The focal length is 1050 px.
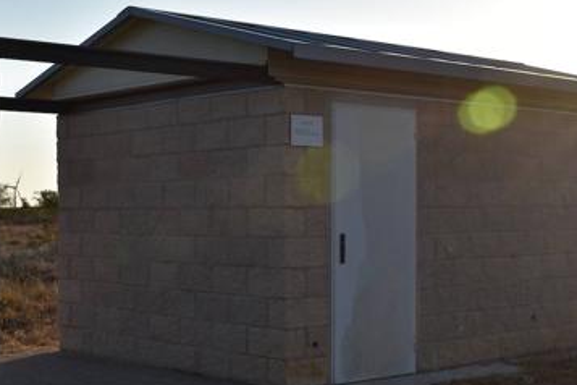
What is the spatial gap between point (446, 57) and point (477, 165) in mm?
2130

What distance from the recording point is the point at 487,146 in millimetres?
10748

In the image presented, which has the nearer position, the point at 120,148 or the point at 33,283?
the point at 120,148

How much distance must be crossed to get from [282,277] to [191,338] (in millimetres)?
1385

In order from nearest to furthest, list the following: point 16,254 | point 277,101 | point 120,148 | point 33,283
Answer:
point 277,101
point 120,148
point 33,283
point 16,254

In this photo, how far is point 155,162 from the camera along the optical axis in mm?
10096

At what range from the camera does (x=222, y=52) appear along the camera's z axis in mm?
9325

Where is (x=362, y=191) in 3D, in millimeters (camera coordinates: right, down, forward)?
(657, -6, 9410)

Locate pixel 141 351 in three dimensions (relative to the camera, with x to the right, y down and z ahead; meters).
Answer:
(-1.45, 1.58, 10.26)

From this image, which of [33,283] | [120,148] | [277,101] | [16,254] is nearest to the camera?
[277,101]

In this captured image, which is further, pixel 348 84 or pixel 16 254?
pixel 16 254

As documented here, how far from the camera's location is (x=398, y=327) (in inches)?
385

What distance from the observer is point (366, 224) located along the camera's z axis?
944 cm

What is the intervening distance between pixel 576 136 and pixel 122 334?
540 cm

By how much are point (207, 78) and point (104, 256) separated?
118 inches

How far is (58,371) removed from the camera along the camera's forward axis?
985 centimetres

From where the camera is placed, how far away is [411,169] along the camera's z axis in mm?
9926

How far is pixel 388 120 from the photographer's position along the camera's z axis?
31.8 ft

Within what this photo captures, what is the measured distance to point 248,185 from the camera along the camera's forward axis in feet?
29.8

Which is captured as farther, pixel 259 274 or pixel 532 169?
pixel 532 169

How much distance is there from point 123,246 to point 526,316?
4.25 metres

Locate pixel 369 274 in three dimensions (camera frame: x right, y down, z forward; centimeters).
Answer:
(72, 73, 947)

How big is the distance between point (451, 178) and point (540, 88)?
126 cm
